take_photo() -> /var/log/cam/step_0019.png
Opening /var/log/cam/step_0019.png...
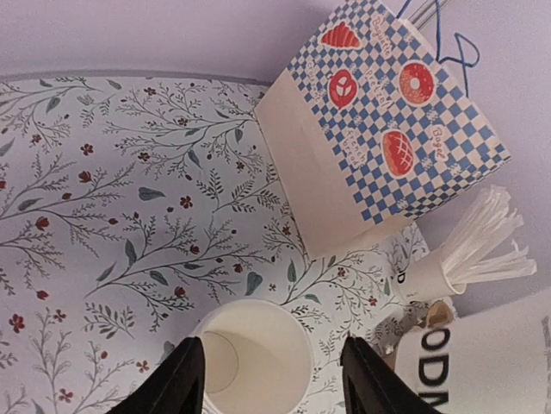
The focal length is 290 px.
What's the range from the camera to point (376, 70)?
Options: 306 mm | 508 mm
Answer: 306 mm
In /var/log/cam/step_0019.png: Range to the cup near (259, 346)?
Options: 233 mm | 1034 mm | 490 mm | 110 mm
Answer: 233 mm
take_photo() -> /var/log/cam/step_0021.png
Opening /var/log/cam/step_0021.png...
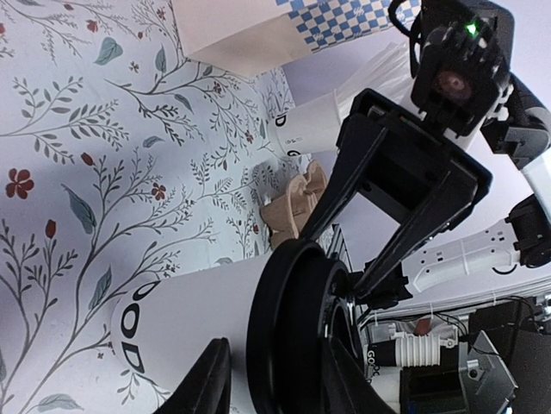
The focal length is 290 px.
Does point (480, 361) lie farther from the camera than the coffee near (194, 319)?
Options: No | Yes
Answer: Yes
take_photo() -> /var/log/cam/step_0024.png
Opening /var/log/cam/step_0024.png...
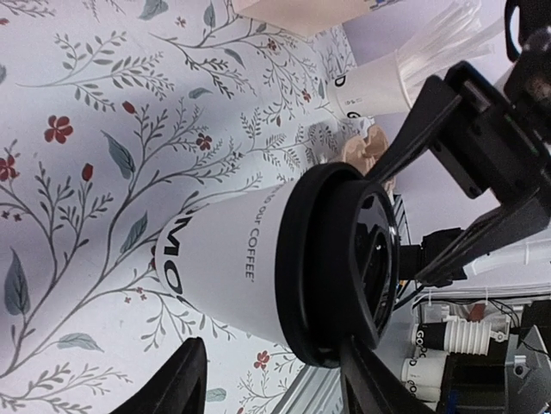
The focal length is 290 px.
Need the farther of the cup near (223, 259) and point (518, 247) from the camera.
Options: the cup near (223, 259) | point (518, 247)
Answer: point (518, 247)
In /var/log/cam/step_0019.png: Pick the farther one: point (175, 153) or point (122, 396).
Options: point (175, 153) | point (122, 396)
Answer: point (175, 153)
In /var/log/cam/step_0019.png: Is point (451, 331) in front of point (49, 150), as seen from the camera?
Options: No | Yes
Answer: Yes
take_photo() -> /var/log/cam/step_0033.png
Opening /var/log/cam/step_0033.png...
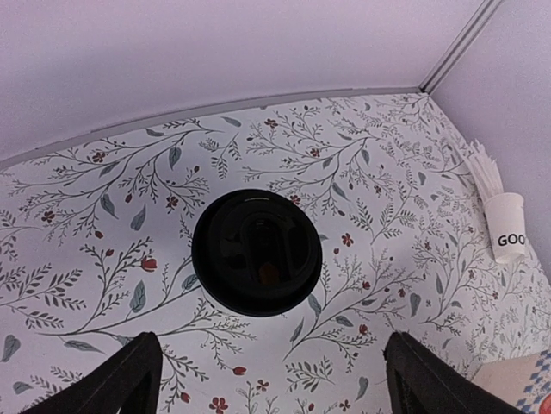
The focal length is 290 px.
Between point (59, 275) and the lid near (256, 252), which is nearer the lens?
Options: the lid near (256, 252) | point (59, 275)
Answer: the lid near (256, 252)
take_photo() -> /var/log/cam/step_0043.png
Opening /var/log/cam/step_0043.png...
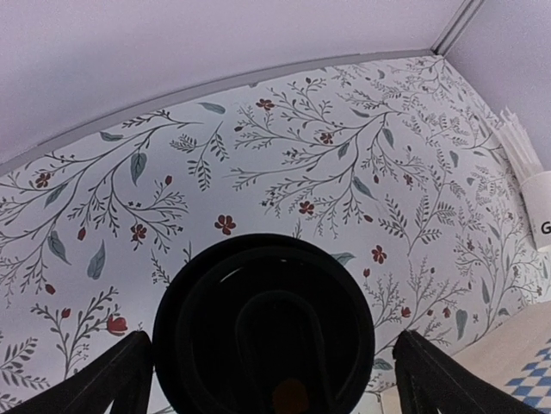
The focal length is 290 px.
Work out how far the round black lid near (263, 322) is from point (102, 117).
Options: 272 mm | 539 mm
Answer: 272 mm
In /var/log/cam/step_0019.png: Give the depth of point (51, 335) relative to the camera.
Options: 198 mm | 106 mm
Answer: 198 mm
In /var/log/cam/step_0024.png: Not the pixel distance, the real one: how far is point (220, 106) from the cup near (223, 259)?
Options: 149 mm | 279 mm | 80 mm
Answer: 149 mm
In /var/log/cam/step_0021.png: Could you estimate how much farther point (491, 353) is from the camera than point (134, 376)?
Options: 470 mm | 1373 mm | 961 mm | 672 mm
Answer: 470 mm
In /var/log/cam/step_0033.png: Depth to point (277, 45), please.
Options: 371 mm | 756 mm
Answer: 371 mm
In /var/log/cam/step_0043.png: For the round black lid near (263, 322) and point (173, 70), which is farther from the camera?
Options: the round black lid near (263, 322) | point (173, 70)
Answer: point (173, 70)
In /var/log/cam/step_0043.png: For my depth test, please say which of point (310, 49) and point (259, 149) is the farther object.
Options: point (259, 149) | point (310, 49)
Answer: point (310, 49)
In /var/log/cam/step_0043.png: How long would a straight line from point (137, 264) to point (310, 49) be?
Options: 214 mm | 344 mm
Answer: 344 mm
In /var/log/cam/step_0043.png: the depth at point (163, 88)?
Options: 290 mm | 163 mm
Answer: 290 mm
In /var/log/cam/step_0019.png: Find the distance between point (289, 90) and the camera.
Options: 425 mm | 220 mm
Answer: 425 mm
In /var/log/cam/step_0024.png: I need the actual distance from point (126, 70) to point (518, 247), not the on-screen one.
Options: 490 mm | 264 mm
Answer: 490 mm
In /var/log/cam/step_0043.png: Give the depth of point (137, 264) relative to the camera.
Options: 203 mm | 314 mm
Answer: 203 mm
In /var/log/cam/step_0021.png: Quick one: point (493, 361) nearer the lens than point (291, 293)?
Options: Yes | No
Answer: No
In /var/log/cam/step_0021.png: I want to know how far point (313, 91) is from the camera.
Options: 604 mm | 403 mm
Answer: 604 mm
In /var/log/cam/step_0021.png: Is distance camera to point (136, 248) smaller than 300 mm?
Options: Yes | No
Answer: Yes
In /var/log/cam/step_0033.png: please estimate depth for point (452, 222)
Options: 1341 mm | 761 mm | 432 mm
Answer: 432 mm
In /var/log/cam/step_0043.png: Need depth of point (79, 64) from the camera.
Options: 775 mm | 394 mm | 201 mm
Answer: 201 mm
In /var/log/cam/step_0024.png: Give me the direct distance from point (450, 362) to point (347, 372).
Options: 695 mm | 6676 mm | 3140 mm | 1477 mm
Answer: 695 mm
